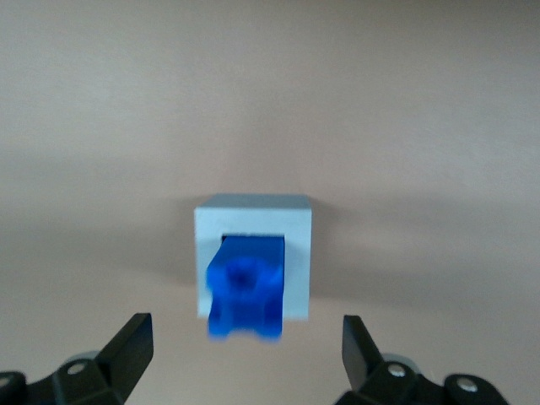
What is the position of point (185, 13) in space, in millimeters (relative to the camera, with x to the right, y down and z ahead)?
(-84, -180, 307)

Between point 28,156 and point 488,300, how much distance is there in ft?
1.676

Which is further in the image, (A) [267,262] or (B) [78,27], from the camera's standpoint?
(B) [78,27]

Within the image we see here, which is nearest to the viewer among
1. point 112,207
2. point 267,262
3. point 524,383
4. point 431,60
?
point 267,262

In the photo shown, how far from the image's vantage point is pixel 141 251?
1.143 feet

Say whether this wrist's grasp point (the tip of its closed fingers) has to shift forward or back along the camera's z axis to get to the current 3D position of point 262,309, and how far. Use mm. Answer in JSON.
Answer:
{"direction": "forward", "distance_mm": 63}

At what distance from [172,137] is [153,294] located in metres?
0.171

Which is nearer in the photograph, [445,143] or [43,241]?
[445,143]

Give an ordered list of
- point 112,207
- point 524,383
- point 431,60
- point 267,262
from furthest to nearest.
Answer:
point 524,383 → point 112,207 → point 431,60 → point 267,262

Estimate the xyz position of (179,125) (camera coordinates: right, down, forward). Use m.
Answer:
(-0.095, -0.078, 0.325)

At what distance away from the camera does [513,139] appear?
32.0 centimetres

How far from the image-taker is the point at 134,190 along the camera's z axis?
0.337m

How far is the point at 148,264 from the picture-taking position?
351mm

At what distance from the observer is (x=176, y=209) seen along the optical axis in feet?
1.115

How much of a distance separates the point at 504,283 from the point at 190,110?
1.233ft

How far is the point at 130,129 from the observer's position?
0.327m

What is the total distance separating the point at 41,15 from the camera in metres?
0.310

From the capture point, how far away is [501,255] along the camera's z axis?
13.39 inches

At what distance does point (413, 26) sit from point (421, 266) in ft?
0.785

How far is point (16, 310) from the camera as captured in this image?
1.192 ft

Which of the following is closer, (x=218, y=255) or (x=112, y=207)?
(x=218, y=255)

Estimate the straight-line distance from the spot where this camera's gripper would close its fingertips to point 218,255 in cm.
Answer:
8.8

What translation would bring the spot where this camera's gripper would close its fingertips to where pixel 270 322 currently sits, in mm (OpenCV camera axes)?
(7, 27, 61)

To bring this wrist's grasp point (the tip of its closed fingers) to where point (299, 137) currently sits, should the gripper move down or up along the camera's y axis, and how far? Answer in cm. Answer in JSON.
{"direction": "up", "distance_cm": 11.8}

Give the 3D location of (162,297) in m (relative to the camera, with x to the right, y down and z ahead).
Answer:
(-0.123, 0.104, 0.357)

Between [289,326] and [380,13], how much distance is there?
330 millimetres

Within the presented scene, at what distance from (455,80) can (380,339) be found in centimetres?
28.1
